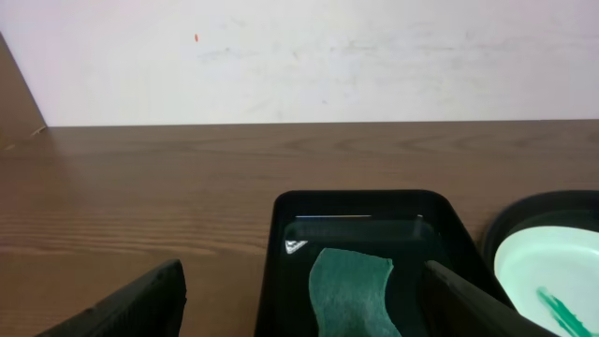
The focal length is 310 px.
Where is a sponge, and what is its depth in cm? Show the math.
Location: (351, 295)
Endpoints: (309, 292), (385, 292)
Apparent size = 385 − 309 = 76 px
Physical size ≈ 6.2 cm
Distance from the camera = focal length × physical size / apparent size = 310 × 6.2 / 76 = 25.3 cm
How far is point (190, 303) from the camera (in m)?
0.273
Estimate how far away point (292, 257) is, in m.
0.311
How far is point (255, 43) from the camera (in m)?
0.542
